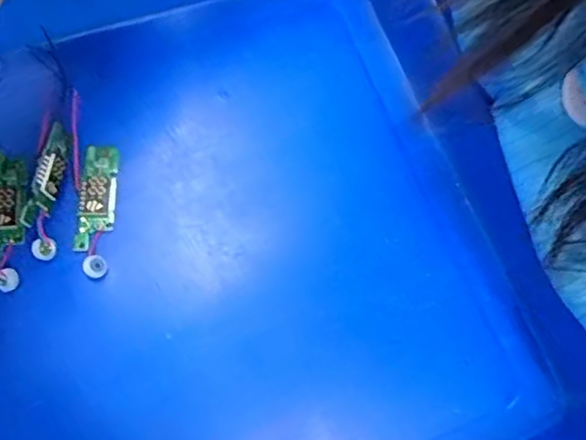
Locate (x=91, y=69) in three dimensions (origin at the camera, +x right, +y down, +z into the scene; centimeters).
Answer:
(-8.6, -6.4, 25.8)

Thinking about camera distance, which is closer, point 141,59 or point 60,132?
point 60,132

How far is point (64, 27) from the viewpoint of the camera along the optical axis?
0.247 m

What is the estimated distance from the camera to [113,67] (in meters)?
0.262

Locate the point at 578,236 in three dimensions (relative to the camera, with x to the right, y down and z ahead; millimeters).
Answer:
(81, 5, 171)

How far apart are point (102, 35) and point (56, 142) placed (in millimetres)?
58

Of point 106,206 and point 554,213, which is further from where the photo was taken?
point 106,206

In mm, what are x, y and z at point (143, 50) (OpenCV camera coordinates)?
(-65, -74, 264)

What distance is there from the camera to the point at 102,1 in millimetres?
246

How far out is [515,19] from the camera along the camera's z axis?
0.194 m

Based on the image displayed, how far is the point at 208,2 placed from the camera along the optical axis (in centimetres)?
26.4

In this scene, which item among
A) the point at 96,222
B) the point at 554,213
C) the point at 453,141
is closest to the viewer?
the point at 554,213

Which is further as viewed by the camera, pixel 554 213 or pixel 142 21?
pixel 142 21

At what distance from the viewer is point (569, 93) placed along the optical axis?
7.43 inches

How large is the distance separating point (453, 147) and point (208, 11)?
0.397 ft

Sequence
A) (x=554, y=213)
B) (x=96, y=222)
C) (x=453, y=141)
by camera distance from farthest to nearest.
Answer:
(x=453, y=141), (x=96, y=222), (x=554, y=213)

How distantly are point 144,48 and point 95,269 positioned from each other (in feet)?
0.343

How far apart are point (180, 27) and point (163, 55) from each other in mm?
14

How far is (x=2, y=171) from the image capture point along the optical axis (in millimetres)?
226

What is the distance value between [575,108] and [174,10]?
6.53 inches

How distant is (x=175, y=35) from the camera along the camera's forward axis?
0.266m

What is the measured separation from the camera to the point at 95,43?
0.255 meters
